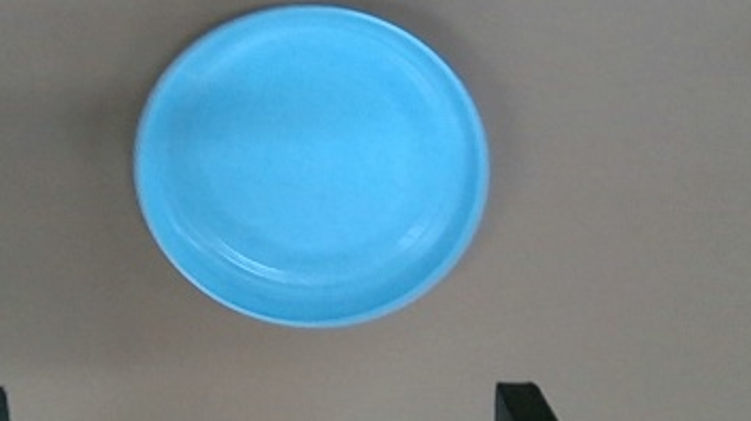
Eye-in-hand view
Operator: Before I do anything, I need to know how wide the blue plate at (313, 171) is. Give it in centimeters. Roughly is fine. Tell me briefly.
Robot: The physical width of the blue plate at (313, 171) comes out to 20 cm.
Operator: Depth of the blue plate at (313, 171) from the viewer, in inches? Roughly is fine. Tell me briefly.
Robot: The distance between the lens and the blue plate at (313, 171) is 19 in.
